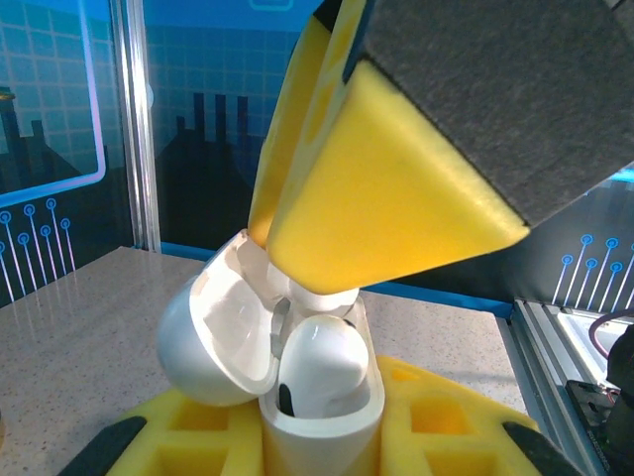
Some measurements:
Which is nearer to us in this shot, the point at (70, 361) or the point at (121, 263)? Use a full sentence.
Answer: Comparing how far the point at (70, 361) and the point at (121, 263) are from the camera, the nearer is the point at (70, 361).
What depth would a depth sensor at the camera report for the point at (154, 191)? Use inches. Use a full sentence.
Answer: The point at (154, 191) is at a depth of 30.6 inches.
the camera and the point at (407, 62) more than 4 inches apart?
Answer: No
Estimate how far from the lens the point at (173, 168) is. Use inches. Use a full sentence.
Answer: From the lens, the point at (173, 168) is about 29.9 inches away.
